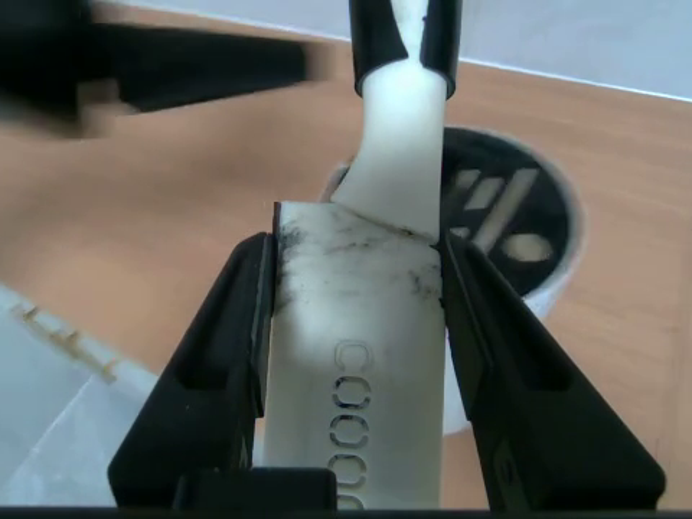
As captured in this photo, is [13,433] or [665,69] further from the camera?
[13,433]

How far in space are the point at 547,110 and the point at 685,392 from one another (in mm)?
397

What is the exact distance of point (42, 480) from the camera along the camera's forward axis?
1.208m

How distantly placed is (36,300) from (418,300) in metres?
0.573

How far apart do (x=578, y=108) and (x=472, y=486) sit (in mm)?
514

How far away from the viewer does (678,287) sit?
48.5 centimetres

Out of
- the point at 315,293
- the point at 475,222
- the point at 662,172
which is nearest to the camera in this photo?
the point at 315,293

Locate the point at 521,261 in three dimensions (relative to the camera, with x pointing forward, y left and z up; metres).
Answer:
(0.273, -0.099, -0.001)

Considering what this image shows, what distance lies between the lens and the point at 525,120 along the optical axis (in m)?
0.654

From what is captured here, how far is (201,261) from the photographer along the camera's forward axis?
1.824ft

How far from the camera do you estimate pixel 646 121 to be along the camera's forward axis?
2.027ft

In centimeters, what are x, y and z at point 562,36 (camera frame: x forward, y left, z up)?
(61.9, -27.8, 28.7)

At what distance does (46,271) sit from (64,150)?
26.2 cm

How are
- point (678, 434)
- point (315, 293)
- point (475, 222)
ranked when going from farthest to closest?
point (678, 434)
point (475, 222)
point (315, 293)

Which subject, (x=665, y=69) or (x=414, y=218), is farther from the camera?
(x=665, y=69)

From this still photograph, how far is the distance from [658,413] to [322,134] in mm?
517

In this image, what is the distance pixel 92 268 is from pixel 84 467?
3.037ft

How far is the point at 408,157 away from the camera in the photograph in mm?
131

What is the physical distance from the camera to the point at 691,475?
0.378 m

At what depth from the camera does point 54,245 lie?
23.55 inches

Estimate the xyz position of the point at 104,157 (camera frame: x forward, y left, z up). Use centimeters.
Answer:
(71.1, 37.5, 15.8)

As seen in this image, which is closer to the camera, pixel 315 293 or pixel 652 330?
pixel 315 293

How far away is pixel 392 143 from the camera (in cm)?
13.2
